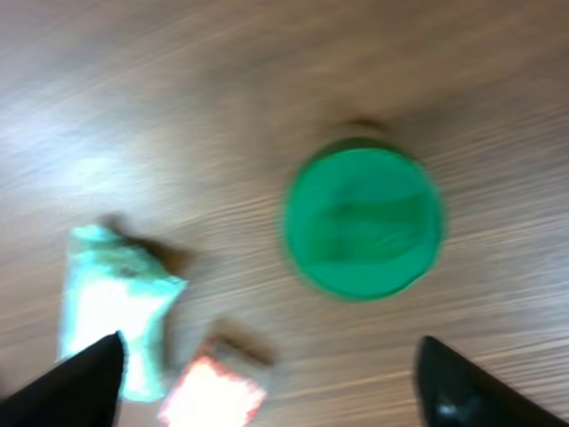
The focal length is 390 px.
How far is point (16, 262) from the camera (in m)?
0.298
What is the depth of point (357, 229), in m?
0.154
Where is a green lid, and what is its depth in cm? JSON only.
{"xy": [364, 215], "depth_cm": 15.1}
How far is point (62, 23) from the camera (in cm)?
23.2
